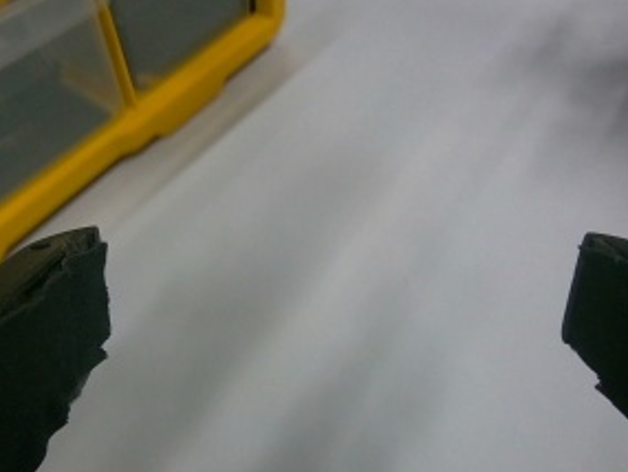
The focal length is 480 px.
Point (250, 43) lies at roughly 313 millimeters from the camera.
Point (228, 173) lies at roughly 275 millimeters from the camera.
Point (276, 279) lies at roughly 237 millimeters from the camera.
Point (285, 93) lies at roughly 317 millimeters from the camera.
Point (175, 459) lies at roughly 187 millimeters from the camera.
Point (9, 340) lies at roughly 59 millimeters from the camera.
